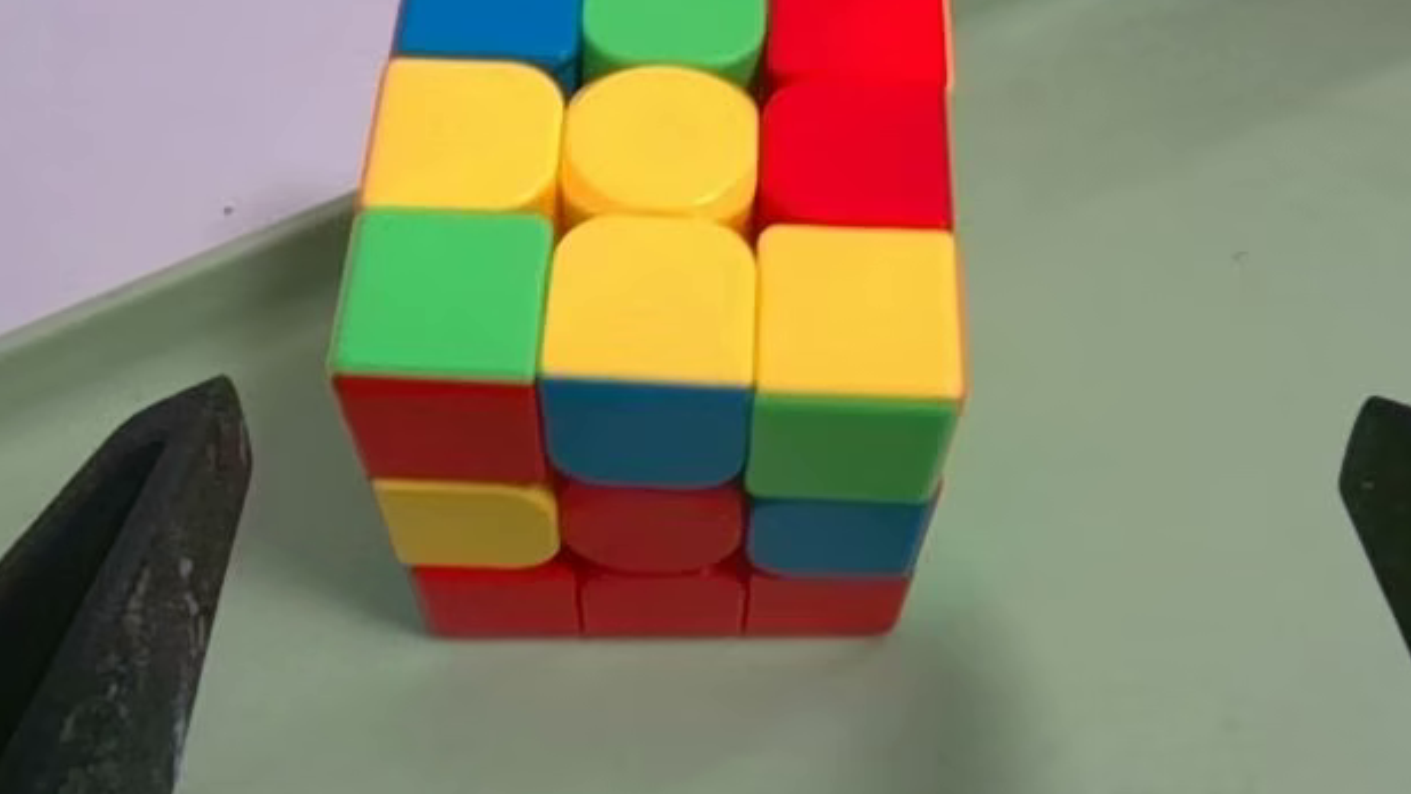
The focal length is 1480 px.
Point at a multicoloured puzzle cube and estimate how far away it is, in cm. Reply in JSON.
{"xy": [648, 291], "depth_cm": 13.2}
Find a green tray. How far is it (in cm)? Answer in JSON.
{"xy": [1274, 792], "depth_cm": 16.6}
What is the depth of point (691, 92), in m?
0.14
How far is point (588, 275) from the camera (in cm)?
13.3
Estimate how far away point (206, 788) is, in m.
0.17
